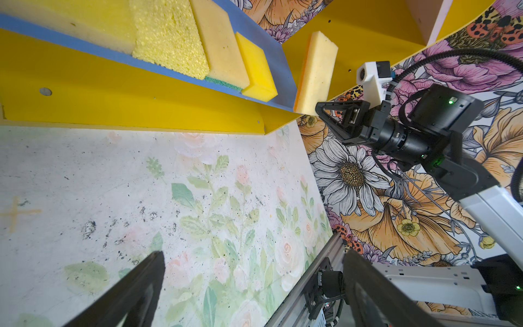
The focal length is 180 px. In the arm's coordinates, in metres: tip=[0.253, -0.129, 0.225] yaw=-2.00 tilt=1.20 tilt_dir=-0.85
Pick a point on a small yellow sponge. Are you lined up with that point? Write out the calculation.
Small yellow sponge: pixel (260, 90)
Spot straight below the gripper: (120, 272)
Offset right in the image ≈ 0.073 m
Offset up in the image ≈ 0.232 m
Image right, in the arm's axes = (cos(yaw), sin(yaw)) = (cos(-2.00), sin(-2.00)) = (-0.416, -0.909)
Image up, in the arm's axes = (-sin(yaw), cos(yaw)) = (0.909, -0.416)
Move = offset right × image right + offset up × image up = 0.073 × (-0.416, -0.909) + 0.232 × (0.909, -0.416) = (0.181, -0.163) m
New position = tip + move = (0.253, -0.129) + (0.181, -0.163) = (0.434, -0.292) m
Distance to move = √(0.181² + (-0.163)²) = 0.244 m
Lined up (within 0.02 m)? 0.244 ≥ 0.02, so no
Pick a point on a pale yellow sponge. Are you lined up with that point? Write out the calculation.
Pale yellow sponge: pixel (169, 47)
Spot straight below the gripper: (120, 272)
Offset right in the image ≈ -0.060 m (as if seen from straight overhead; perspective puts the point's pixel right of the landing spot)
Offset up in the image ≈ 0.173 m
Image right, in the arm's axes = (cos(yaw), sin(yaw)) = (cos(-2.00), sin(-2.00)) = (-0.416, -0.909)
Image up, in the arm's axes = (-sin(yaw), cos(yaw)) = (0.909, -0.416)
Move = offset right × image right + offset up × image up = -0.060 × (-0.416, -0.909) + 0.173 × (0.909, -0.416) = (0.182, -0.017) m
New position = tip + move = (0.253, -0.129) + (0.182, -0.017) = (0.435, -0.146) m
Distance to move = √(0.182² + (-0.017)²) = 0.183 m
Lined up (within 0.02 m)? 0.183 ≥ 0.02, so no
